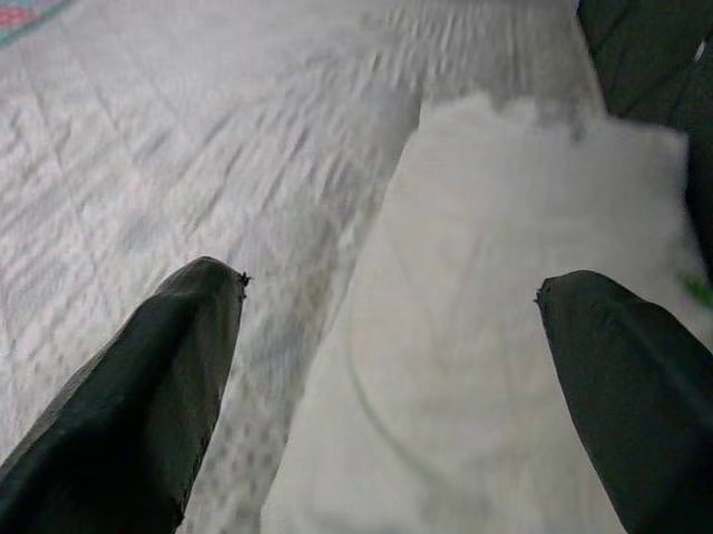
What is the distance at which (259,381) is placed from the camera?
44.7cm

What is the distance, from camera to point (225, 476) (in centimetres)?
38.7

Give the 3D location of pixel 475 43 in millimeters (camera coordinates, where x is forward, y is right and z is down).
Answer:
(959, 249, -465)

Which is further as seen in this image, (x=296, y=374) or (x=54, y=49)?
(x=54, y=49)

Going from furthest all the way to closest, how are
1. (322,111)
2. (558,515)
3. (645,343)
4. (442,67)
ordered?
(442,67), (322,111), (558,515), (645,343)

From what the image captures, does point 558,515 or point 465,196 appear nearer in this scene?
point 558,515

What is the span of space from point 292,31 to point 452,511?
3.346 feet

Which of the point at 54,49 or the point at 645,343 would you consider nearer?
the point at 645,343

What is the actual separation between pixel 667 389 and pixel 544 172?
0.388 meters

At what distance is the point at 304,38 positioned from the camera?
97.7cm

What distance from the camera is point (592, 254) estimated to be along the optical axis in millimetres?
340

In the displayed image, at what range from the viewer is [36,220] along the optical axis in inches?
23.23

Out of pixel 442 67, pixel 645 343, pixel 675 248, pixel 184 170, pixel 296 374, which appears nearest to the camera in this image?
pixel 645 343

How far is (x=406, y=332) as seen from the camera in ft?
1.054

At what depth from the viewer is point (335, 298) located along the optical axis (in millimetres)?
524

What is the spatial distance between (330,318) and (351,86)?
0.514 meters

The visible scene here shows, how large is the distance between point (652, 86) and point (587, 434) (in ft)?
2.327

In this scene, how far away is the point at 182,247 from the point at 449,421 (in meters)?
0.415

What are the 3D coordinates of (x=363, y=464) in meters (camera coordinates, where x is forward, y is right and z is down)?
(0.270, 0.004, 0.119)

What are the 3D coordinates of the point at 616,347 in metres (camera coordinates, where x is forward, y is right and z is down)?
(0.075, 0.043, 0.014)

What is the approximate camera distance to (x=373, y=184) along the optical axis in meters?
0.656

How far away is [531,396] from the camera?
269 millimetres

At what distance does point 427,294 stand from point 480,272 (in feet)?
0.140
